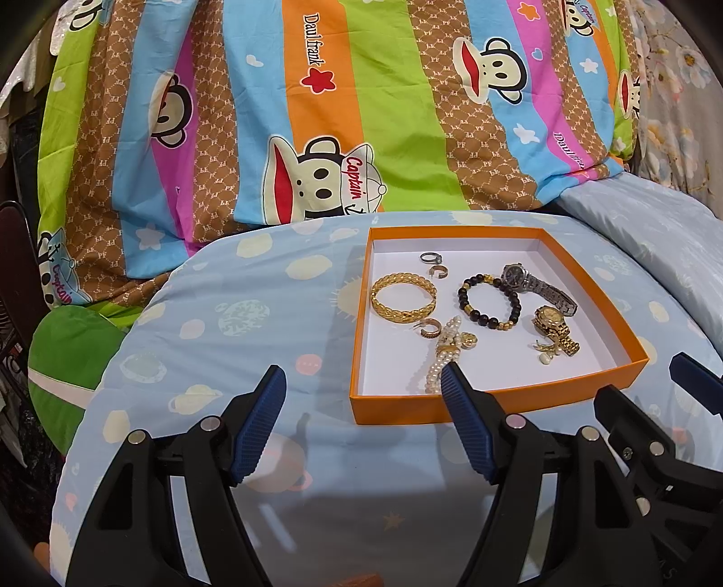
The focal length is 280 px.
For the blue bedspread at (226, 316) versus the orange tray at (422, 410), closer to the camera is the orange tray.
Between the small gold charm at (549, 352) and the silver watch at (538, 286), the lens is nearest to the small gold charm.
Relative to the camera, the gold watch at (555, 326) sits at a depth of 0.173 metres.
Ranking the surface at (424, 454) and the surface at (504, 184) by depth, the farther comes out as the surface at (504, 184).
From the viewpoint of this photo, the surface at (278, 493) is 0.116 metres away.
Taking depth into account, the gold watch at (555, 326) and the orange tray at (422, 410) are 0.127 metres apart.
